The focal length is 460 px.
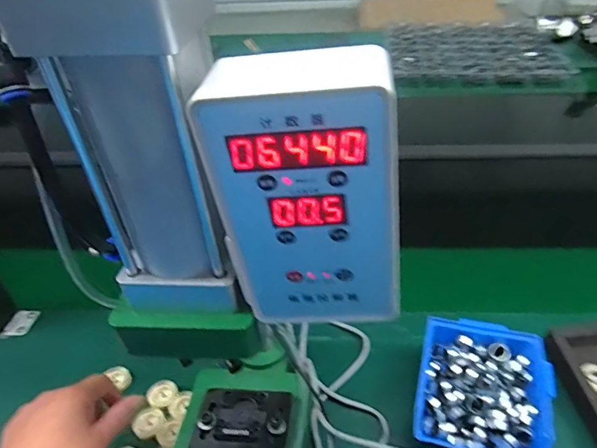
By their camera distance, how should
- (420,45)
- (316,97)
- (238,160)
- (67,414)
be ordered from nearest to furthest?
(316,97) → (238,160) → (67,414) → (420,45)

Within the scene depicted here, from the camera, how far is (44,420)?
40.9 cm

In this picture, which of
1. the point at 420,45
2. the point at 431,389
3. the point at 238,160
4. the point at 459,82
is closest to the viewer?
the point at 238,160

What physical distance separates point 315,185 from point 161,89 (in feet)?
0.274

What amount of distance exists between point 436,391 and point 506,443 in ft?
0.261

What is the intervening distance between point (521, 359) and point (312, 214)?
0.382m

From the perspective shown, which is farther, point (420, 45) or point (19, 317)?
point (420, 45)

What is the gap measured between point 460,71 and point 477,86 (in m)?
0.063

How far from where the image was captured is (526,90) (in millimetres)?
1196

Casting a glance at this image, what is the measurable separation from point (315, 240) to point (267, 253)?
3.0cm

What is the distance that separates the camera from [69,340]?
0.656 meters

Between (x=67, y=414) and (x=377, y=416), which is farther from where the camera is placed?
(x=377, y=416)

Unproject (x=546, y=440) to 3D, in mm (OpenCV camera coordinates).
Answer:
(234, 204, 426)

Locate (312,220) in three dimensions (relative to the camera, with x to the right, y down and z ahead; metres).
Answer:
(0.008, -0.002, 0.240)

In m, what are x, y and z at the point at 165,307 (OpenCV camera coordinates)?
(-0.084, 0.053, 0.304)

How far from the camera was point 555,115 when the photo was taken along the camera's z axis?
1.481m

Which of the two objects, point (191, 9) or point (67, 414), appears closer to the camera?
point (191, 9)

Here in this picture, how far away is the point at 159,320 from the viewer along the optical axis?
303mm

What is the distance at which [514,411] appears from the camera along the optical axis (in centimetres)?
45.1

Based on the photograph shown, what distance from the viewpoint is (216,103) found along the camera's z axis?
0.200 m

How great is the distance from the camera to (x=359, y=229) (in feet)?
0.781

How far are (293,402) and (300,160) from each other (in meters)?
0.340

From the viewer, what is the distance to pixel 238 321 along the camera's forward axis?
0.977 ft
